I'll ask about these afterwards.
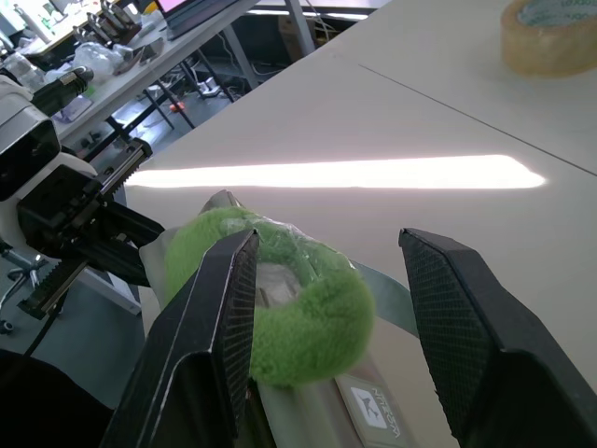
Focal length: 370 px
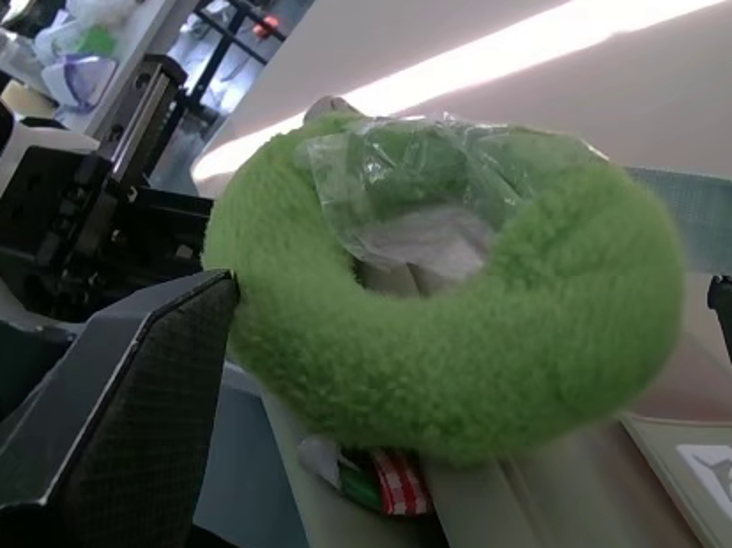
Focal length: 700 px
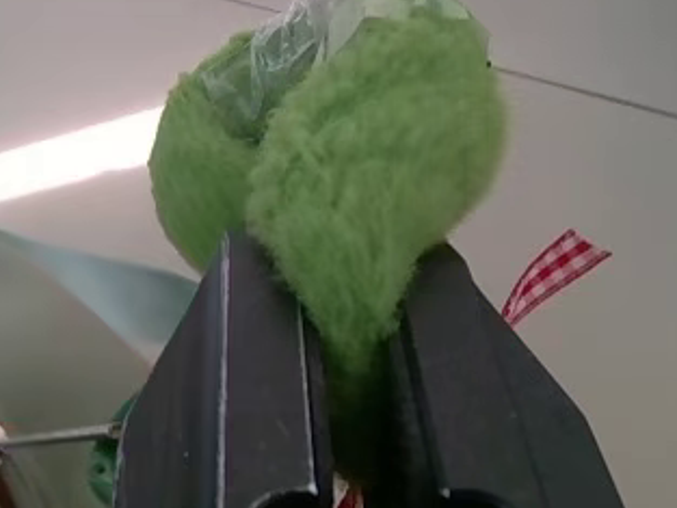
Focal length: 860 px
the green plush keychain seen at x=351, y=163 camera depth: 7.3cm
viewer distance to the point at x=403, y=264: 7.2cm
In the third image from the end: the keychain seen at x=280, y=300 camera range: 11.7cm
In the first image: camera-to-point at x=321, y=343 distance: 10.5cm
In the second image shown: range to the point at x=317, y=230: 12.1cm
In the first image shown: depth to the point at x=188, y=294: 6.9cm
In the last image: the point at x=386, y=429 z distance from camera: 7.0cm
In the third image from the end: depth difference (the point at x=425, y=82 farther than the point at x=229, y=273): 36.5cm
